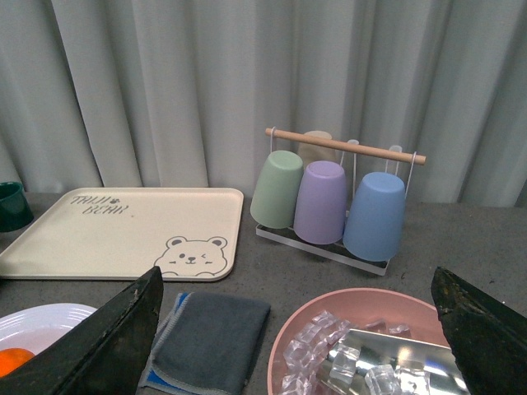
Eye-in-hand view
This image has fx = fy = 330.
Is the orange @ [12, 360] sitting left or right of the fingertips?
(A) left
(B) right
(A) left
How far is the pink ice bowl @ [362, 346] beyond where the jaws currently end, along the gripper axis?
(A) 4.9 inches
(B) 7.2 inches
(A) 4.9 inches
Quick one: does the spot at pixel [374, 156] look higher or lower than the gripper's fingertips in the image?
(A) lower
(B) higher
(B) higher
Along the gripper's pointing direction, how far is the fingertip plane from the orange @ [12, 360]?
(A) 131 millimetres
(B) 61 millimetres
(A) 131 millimetres
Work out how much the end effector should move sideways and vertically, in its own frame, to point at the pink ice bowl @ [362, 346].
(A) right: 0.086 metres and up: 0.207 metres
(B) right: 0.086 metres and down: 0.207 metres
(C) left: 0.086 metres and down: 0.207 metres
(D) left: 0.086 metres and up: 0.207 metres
(B) right: 0.086 metres and down: 0.207 metres
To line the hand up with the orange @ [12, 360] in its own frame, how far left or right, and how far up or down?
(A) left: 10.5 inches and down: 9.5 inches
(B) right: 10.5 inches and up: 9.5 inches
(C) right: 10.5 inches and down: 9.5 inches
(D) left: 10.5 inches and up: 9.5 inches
(A) left: 10.5 inches and down: 9.5 inches
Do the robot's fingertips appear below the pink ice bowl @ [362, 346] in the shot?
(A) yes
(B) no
(B) no
